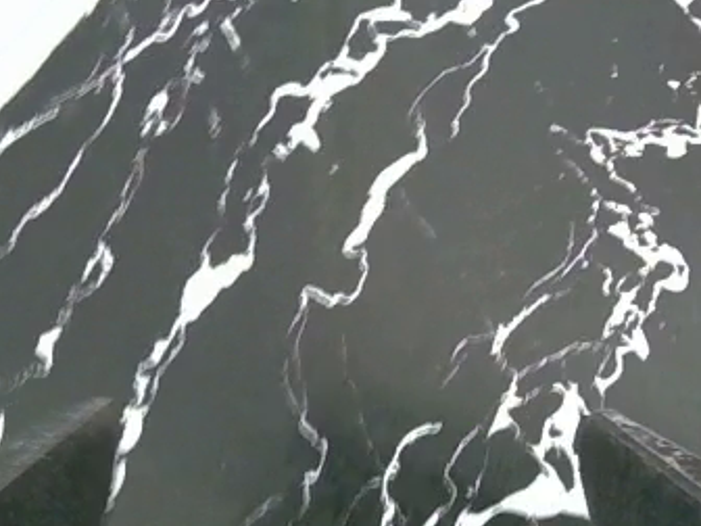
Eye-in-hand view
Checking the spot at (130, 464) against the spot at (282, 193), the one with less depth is the spot at (130, 464).
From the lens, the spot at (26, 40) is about 33.0cm away.
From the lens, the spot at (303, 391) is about 24.1cm away.
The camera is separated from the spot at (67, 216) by 28.0cm.
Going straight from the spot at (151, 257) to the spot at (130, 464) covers 7.2cm.
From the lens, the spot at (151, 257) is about 27.0cm away.
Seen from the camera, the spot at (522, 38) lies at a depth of 32.6cm.
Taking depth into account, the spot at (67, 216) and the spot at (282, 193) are 7.3cm apart.
